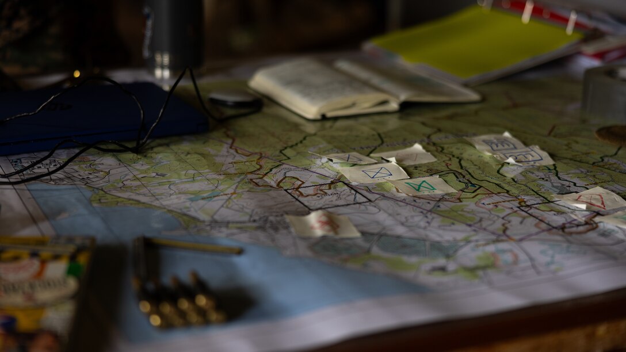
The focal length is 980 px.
Depth of the surface at <448, 40> from the viewer? No need to be exact. Say it as you would aloud.
Answer: fifty-one inches
How far into the scene is the round black object, counting from the camera? No need to be exact. Say it as you would aloud.
Answer: forty inches
What's the camera's distance to the yellow notepad? No need to be exact. Say it as you would aloud.
Answer: forty-nine inches
